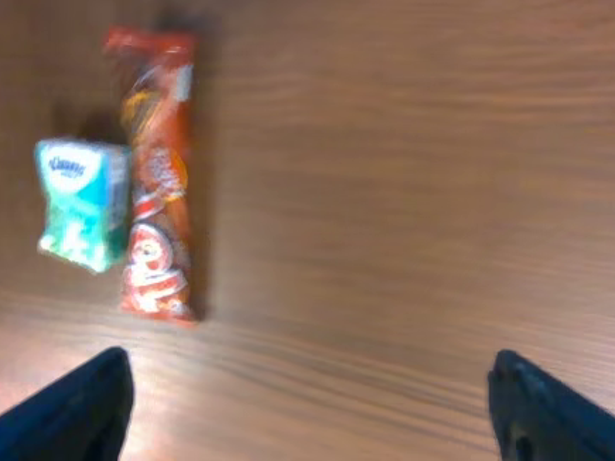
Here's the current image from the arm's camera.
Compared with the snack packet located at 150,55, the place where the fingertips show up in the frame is lower.
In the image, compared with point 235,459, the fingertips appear higher.
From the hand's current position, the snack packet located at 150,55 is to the left.
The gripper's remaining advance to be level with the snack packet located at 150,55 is 184 mm.
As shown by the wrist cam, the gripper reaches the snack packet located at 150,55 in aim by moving up.
